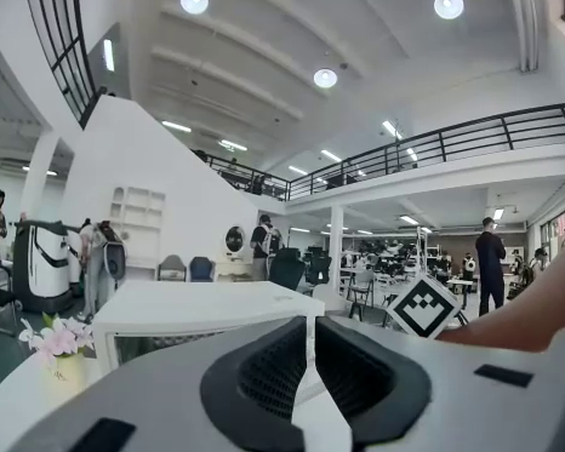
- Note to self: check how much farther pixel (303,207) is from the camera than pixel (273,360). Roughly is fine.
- 5.0 meters.
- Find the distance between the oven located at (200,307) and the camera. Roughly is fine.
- 0.3 meters.
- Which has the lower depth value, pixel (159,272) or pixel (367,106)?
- Pixel (159,272).
